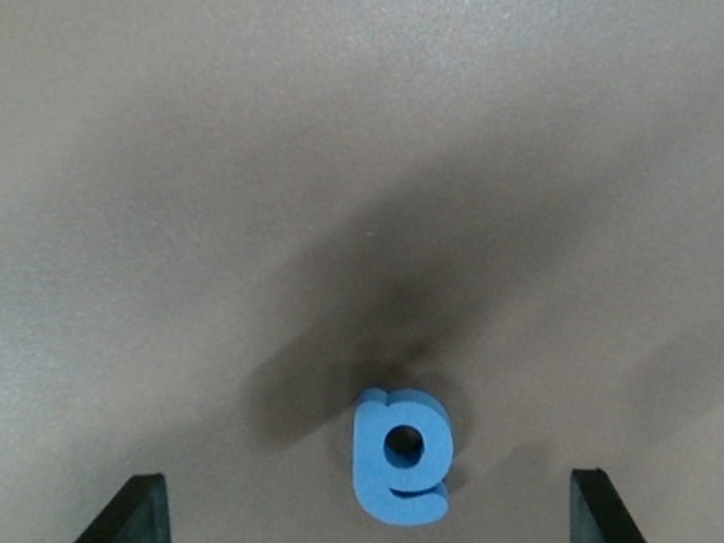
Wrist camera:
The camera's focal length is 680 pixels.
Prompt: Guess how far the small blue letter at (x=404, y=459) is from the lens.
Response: about 157 millimetres

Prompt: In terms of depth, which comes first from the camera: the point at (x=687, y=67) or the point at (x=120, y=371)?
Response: the point at (x=687, y=67)

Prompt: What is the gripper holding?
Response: The gripper isn't holding anything.

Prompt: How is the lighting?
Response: Dim, with soft shadows

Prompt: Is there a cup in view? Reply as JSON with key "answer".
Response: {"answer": "no"}

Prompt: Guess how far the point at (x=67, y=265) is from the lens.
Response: about 161 millimetres

